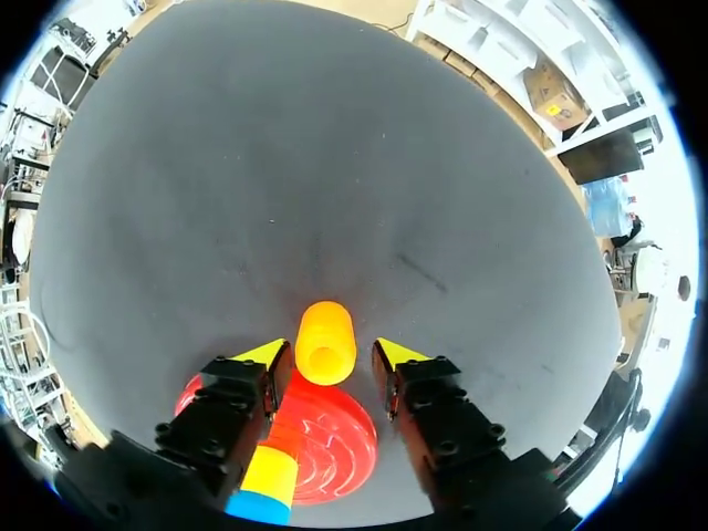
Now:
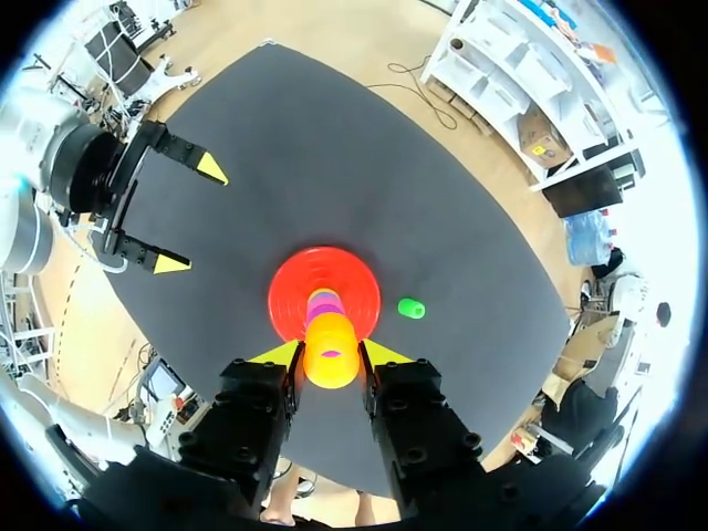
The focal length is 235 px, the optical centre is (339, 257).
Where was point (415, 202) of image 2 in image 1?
[447, 224]
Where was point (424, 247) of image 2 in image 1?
[467, 327]
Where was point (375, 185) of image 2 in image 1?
[340, 191]
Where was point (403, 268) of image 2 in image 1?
hidden
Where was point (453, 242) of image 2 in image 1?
[520, 300]
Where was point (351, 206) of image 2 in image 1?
[281, 260]
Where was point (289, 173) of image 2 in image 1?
[153, 201]
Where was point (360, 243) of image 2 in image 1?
hidden
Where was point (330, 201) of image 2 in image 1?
[231, 256]
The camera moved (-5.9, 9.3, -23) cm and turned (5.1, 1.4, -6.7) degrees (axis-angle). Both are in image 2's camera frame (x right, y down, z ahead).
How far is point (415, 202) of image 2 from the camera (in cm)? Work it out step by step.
Match in image 1: (447, 224)
Lens distortion: too large to triangulate
Depth by eye ≈ 38.0 cm
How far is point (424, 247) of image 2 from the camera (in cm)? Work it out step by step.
Match in image 1: (467, 327)
Lens distortion: too large to triangulate
Depth by eye ≈ 37.7 cm
